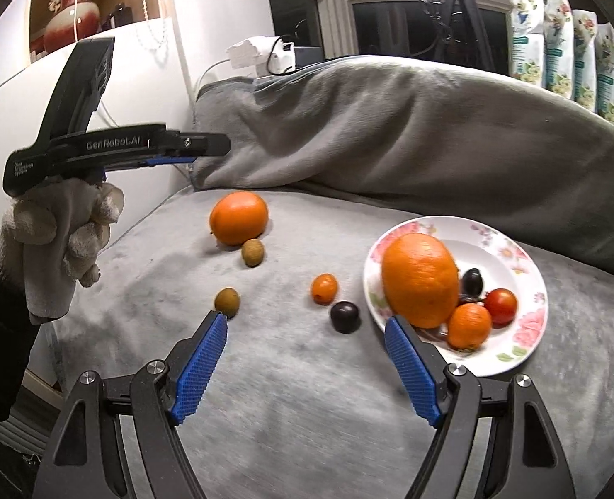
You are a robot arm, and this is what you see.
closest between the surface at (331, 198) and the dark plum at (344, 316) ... the dark plum at (344, 316)
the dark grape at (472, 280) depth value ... 192 mm
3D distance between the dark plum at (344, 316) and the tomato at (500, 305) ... 134 mm
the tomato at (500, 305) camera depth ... 161 mm
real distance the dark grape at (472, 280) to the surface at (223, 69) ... 613 mm
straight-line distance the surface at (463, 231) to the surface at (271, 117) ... 292 mm
